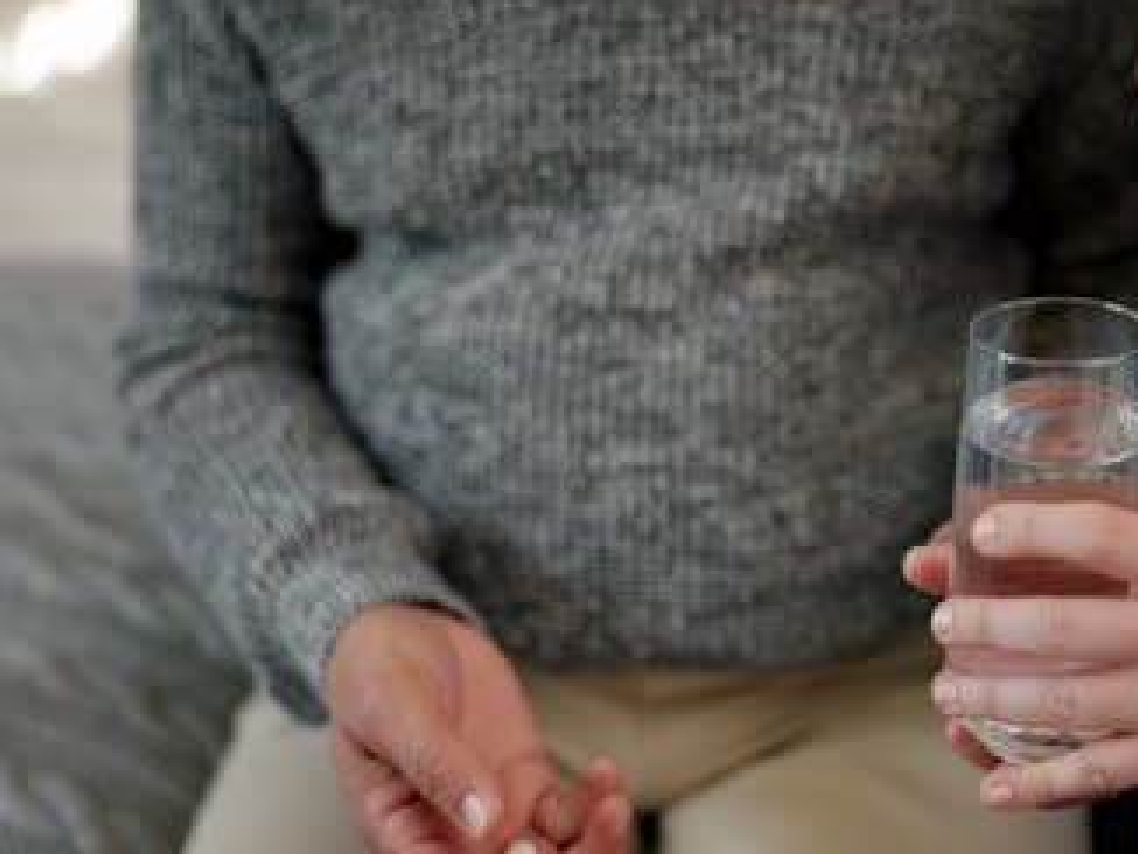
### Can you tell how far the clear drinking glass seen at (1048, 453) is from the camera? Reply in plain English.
The camera is separated from the clear drinking glass seen at (1048, 453) by 0.856 meters.

